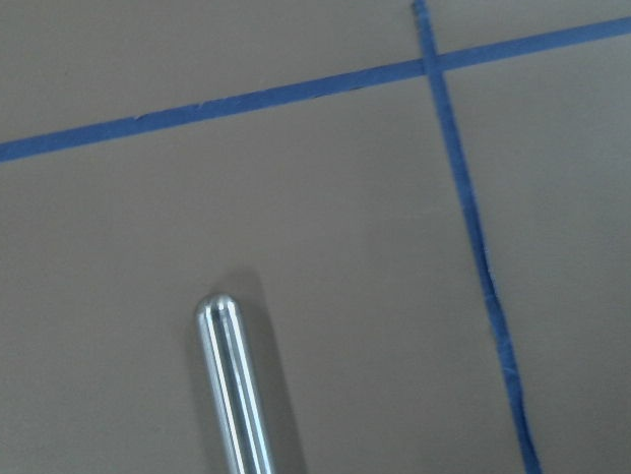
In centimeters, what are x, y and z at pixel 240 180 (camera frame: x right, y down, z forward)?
(-4.1, -3.1, 25.8)

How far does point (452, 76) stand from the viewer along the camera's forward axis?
27.1cm

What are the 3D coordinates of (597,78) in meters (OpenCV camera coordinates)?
(0.169, -0.095, 0.281)

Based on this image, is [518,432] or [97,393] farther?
[518,432]

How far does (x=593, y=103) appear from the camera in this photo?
0.920ft

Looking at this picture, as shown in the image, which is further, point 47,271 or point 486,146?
point 486,146

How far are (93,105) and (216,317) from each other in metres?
0.13

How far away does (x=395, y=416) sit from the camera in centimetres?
26.3

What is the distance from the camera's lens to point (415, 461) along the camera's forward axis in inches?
10.37

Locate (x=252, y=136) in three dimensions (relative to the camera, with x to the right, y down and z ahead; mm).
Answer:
(-34, -55, 259)

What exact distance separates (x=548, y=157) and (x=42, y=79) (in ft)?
0.93

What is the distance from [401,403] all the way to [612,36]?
0.25 metres

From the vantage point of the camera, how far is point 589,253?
277 mm

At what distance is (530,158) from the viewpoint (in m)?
0.28

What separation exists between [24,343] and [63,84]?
0.14 meters

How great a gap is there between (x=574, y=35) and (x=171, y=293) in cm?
27.7

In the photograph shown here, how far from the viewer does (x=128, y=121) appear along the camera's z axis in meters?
0.25

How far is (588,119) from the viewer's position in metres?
0.28

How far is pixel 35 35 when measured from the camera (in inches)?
9.78

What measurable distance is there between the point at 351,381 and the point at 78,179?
182 mm
